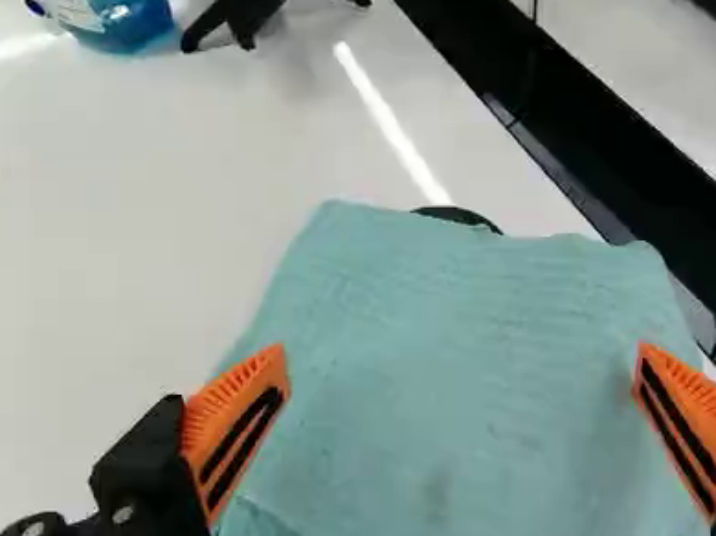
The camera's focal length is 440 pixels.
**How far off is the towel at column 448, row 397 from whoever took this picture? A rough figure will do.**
The towel at column 448, row 397 sits about 19 centimeters away.

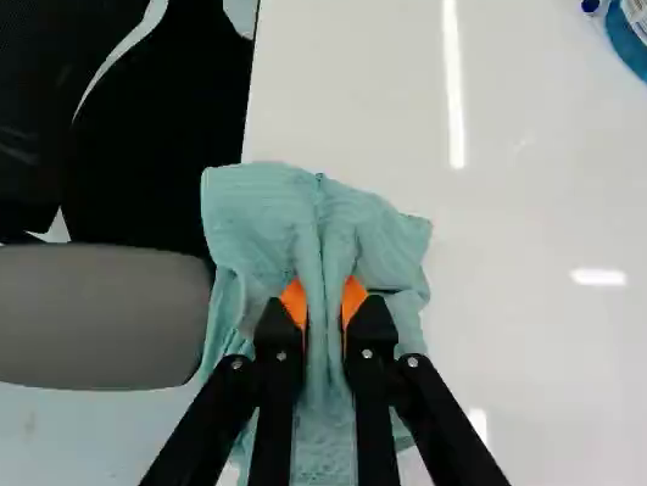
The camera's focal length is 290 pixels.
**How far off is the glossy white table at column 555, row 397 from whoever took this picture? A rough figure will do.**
The glossy white table at column 555, row 397 sits about 20 centimeters away.

